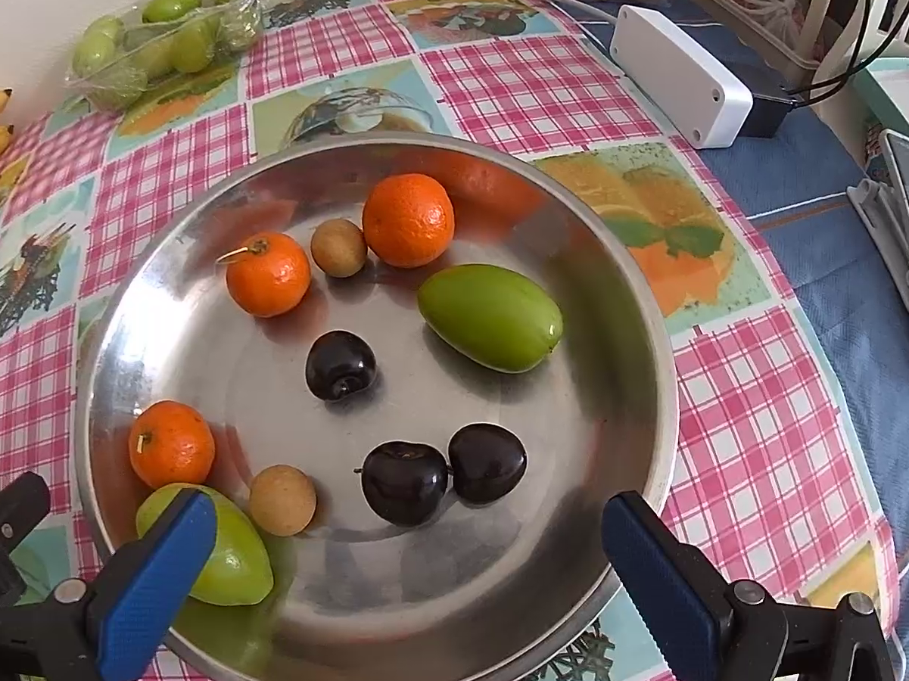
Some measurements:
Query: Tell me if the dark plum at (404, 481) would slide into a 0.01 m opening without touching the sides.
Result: No
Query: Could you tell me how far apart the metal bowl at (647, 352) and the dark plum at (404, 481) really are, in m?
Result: 0.094 m
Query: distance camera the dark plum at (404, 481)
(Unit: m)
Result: 0.144 m
